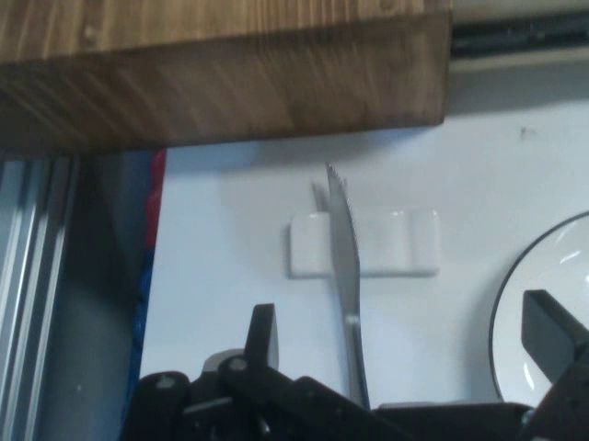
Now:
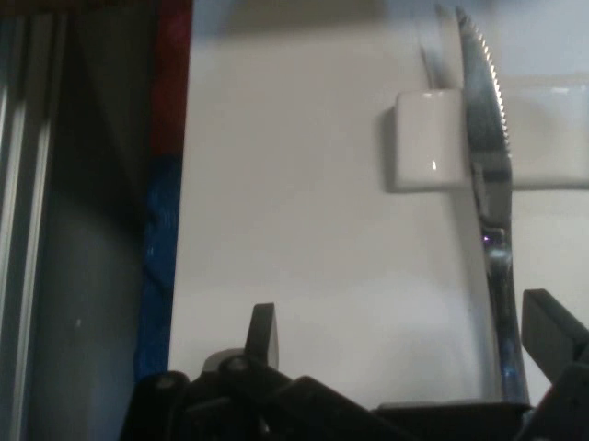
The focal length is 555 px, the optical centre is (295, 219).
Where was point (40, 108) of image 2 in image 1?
[59, 216]
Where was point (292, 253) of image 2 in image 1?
[224, 319]
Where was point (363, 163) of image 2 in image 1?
[272, 258]
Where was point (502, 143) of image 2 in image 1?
[353, 248]
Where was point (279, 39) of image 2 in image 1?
[222, 176]
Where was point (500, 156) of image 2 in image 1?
[351, 256]
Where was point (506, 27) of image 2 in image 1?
[364, 172]
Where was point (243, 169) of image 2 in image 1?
[194, 262]
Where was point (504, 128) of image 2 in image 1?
[354, 238]
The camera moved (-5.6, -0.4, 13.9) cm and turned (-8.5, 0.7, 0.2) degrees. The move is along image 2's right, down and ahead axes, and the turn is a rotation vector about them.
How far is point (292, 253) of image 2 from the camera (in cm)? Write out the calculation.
In image 1: (224, 319)
Lens distortion: small
Without the rotation = (224, 319) rotated by (8.5, -0.7, -0.2) degrees = (218, 236)
Shift in x = 218 − 292 = -74 px
Pixels from centre = 218 − 295 = -77 px
Depth = (focal length × move right − pixels from centre × move ahead) ÷ shift = (555 × (-5.6) − (-77) × 13.9) ÷ (-74) = (-3108 − (-1070.3)) ÷ (-74) = -2037.7 ÷ (-74) = 27.5 cm
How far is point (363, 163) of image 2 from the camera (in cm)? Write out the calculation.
In image 1: (272, 258)
Lens distortion: small
Without the rotation = (272, 258) rotated by (8.5, -0.7, -0.2) degrees = (265, 176)
Shift in x = 265 − 363 = -98 px
Pixels from centre = 265 − 295 = -30 px
Depth = (focal length × move right − pixels from centre × move ahead) ÷ shift = (555 × (-5.6) − (-30) × 13.9) ÷ (-98) = (-3108 − (-417)) ÷ (-98) = -2691 ÷ (-98) = 27.5 cm
